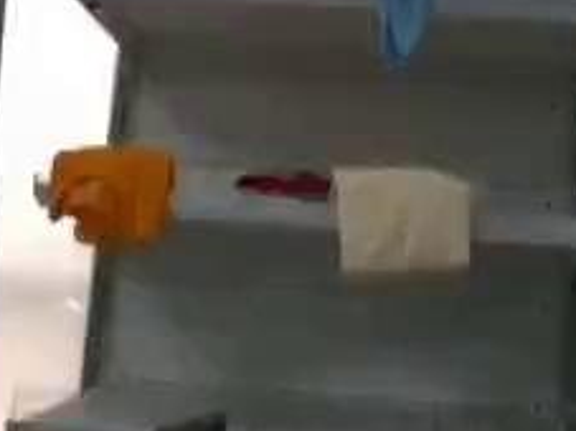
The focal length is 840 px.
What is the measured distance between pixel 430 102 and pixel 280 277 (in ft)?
1.451

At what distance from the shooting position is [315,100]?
1.653 metres

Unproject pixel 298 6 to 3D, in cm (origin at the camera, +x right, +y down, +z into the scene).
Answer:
(1.9, -32.2, 132.1)

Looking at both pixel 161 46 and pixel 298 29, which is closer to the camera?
pixel 298 29

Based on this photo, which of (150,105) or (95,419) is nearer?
(95,419)

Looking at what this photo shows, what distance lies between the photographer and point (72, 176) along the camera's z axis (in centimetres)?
130.0

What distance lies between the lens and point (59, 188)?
130.9cm

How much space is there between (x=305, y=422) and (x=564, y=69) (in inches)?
30.49

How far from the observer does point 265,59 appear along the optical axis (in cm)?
163.6

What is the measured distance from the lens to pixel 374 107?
1633mm

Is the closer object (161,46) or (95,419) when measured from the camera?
(95,419)

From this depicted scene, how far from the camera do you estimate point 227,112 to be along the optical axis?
168.0 cm

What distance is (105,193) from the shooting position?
1281 millimetres

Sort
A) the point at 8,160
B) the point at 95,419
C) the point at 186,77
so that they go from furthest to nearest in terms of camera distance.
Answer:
the point at 8,160, the point at 186,77, the point at 95,419

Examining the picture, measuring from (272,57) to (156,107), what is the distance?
0.865 ft

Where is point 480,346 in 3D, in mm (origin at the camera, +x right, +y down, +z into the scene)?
(363, 245, 1545)

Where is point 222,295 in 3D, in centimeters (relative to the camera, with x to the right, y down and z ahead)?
(-12.2, 15.4, 162.8)

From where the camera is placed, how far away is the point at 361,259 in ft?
4.025

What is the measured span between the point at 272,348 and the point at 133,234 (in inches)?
17.67

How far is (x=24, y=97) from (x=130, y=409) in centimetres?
86.3

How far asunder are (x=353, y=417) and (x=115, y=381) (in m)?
0.480

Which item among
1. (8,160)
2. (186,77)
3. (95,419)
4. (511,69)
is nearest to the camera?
(95,419)

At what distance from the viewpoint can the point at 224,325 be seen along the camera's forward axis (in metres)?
1.624
